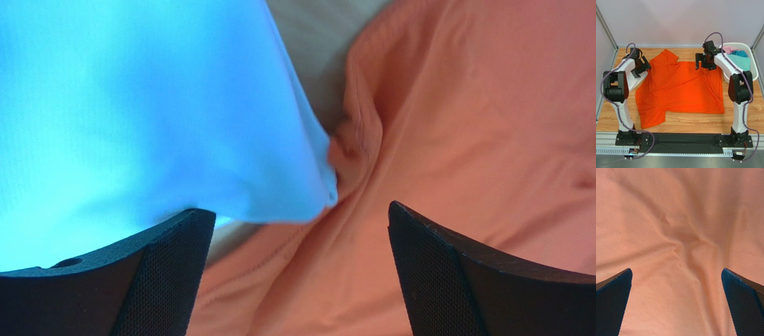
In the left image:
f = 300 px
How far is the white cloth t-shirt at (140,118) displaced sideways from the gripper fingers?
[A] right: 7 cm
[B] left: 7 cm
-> B
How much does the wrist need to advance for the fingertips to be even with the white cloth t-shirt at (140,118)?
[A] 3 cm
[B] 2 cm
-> B
